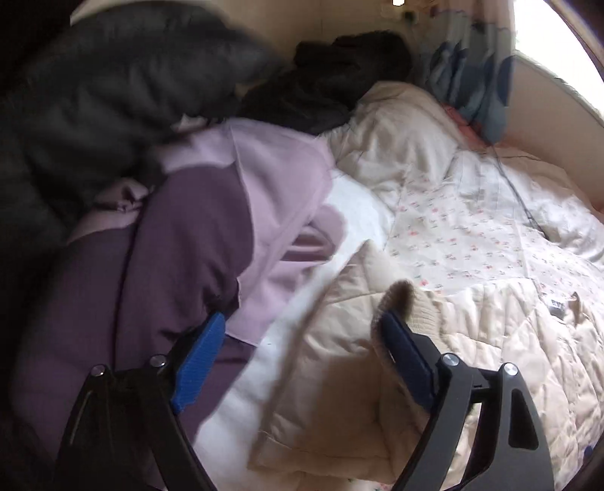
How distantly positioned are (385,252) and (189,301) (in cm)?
28.1

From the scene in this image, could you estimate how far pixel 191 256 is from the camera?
0.09 metres

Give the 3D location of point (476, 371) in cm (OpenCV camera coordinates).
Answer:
(6.2, 4.2, 5.7)

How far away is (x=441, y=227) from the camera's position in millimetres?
355

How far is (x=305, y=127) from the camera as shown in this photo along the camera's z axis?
385 millimetres

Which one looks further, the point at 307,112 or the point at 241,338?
the point at 307,112

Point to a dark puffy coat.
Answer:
(113, 98)

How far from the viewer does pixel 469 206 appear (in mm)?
396

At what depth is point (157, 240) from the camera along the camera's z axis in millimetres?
82

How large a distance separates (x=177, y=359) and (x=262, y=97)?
18.81 inches

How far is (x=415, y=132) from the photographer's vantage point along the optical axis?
1.402ft

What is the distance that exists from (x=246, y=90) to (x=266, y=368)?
0.52m

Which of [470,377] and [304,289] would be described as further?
[304,289]

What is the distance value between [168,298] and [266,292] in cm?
6.9

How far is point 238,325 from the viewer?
0.13 meters

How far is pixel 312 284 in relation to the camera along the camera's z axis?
204mm

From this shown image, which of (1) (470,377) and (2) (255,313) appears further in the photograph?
(2) (255,313)

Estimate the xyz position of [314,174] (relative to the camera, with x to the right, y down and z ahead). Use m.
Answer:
(0.009, -0.059, 0.165)
